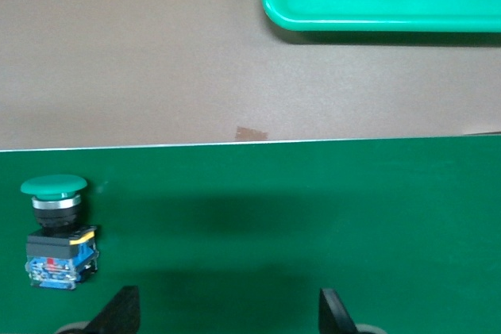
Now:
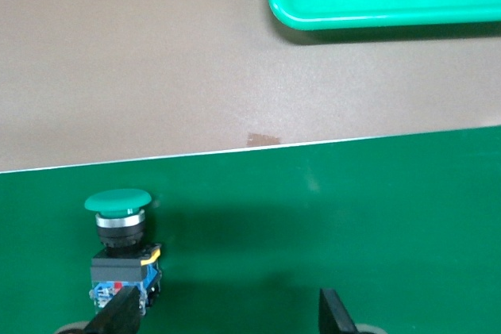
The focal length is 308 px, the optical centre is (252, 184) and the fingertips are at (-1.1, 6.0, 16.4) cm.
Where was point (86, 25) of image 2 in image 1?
[88, 13]
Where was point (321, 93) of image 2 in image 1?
[310, 92]
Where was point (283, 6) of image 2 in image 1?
[275, 6]
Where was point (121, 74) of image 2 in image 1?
[120, 63]
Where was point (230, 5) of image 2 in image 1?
[227, 2]
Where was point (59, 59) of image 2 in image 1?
[61, 45]
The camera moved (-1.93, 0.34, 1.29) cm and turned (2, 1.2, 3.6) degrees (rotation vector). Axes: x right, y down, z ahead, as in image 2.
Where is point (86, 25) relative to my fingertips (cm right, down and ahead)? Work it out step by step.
Match in image 1: (88, 13)
Lens distortion: small
Corrected for the turn = (88, 13) rotated by (-2, -1.2, -3.6) degrees = (73, 36)
Shift in x = 73 − 86 = -13 px
Pixels from centre = 73 − 252 = -179 px
Depth = (focal length × move right − pixels from centre × move ahead) ÷ shift = (308 × (-1.93) − (-179) × 1.29) ÷ (-13) = (-594.44 − (-230.91)) ÷ (-13) = -363.53 ÷ (-13) = 28.0 cm
Right of the camera ≈ -15.3 cm
Down from the camera ≈ -14.7 cm
From the fingertips = (right, down, depth) − fingertips = (-15.3, -14.7, 28.0) − (-1.1, 6.0, 16.4) = (-14.2, -20.7, 11.6) cm
Would the fingertips close on that exact spot? no
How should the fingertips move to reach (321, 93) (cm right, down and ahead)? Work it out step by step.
Match in image 1: (310, 92)
Lens distortion: small
Corrected for the turn = (310, 92) rotated by (-2, -1.2, -3.6) degrees = (297, 101)
Shift in x = 297 − 321 = -24 px
Pixels from centre = 297 − 252 = 45 px
Depth = (focal length × move right − pixels from centre × move ahead) ÷ shift = (308 × (-1.93) − 45 × 1.29) ÷ (-24) = (-594.44 − 58.05) ÷ (-24) = -652.49 ÷ (-24) = 27.2 cm
Right of the camera = (x − centre x) × depth ÷ focal length = (321 − 252) × 27.2 ÷ 308 = 6.1 cm
Down from the camera = (y − centre y) × depth ÷ focal length = (93 − 184) × 27.2 ÷ 308 = -8.0 cm
From the fingertips = (right, down, depth) − fingertips = (6.1, -8.0, 27.2) − (-1.1, 6.0, 16.4) = (7.2, -14.0, 10.8) cm
Would the fingertips close on that exact spot? no
